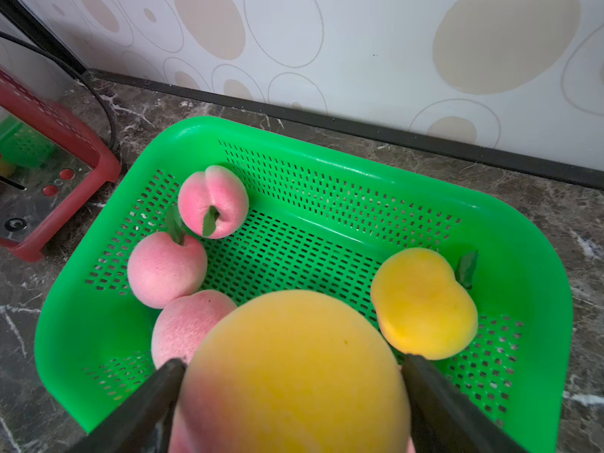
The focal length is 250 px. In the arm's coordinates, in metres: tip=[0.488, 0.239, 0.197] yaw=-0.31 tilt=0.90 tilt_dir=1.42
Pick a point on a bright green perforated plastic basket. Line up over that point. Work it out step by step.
Bright green perforated plastic basket: pixel (340, 210)
Where the gripper would land: (296, 369)
Gap right in the image: about 0.020 m
Gap up in the image: about 0.128 m
Image right, in the arm's axes = (cos(yaw), sin(yaw)) = (cos(-0.31), sin(-0.31)) = (0.952, -0.305)
Image up, in the arm's axes = (-sin(yaw), cos(yaw)) = (0.305, 0.952)
Move = gap right * image right + gap up * image up = 0.020 * (0.952, -0.305) + 0.128 * (0.305, 0.952) = (0.058, 0.116) m
Goal = tip + move = (0.488, 0.239) + (0.058, 0.116) = (0.546, 0.355) m
Length of the move = sqrt(0.058^2 + 0.116^2) = 0.130 m
Lined up to begin with (within 0.02 m)? 0.130 >= 0.02, so no
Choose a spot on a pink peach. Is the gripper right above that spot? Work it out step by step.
Pink peach: pixel (167, 266)
Where the gripper would land: (296, 369)
Gap right in the image: about -0.148 m
Gap up in the image: about 0.071 m
Image right, in the arm's axes = (cos(yaw), sin(yaw)) = (cos(-0.31), sin(-0.31)) = (0.952, -0.305)
Image up, in the arm's axes = (-sin(yaw), cos(yaw)) = (0.305, 0.952)
Move = gap right * image right + gap up * image up = -0.148 * (0.952, -0.305) + 0.071 * (0.305, 0.952) = (-0.119, 0.113) m
Goal = tip + move = (0.488, 0.239) + (-0.119, 0.113) = (0.369, 0.352) m
Length of the move = sqrt((-0.119)^2 + 0.113^2) = 0.164 m
Lined up (within 0.02 m)? 0.164 >= 0.02, so no
